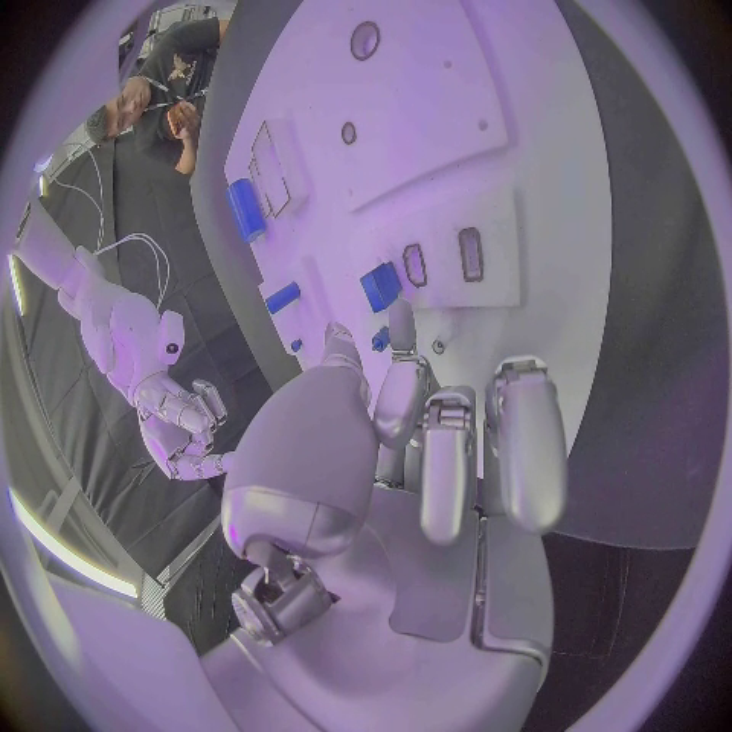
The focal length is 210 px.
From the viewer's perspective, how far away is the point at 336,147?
114 millimetres

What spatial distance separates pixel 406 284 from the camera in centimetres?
13.8

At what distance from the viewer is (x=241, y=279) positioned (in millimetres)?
385

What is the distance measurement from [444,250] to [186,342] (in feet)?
3.583

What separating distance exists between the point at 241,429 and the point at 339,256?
1.189m

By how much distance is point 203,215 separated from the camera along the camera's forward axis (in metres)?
0.382

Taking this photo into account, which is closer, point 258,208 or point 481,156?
point 481,156

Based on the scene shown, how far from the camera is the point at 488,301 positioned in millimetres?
106

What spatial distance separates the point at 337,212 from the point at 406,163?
0.234 ft

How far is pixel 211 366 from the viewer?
2.819 ft

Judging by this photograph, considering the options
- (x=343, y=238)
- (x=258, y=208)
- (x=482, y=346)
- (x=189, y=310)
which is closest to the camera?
(x=482, y=346)

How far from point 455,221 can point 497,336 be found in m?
0.064

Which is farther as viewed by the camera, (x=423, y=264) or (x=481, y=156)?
(x=423, y=264)

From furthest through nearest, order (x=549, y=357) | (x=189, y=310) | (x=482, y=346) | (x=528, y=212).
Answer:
(x=189, y=310)
(x=482, y=346)
(x=549, y=357)
(x=528, y=212)

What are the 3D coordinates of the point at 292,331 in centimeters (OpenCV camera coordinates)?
(-11.1, -4.1, 28.1)

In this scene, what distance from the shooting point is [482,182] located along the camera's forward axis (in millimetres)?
82

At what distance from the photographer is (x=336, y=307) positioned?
21.2 centimetres

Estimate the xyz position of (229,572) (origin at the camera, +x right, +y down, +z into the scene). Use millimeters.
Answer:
(-642, 751, 639)

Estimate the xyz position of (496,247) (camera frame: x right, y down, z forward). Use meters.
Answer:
(0.065, -0.050, 0.089)

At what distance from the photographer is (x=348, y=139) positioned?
0.106 meters

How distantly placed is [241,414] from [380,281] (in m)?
1.210

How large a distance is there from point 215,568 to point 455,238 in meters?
1.293

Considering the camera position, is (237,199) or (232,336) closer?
(237,199)
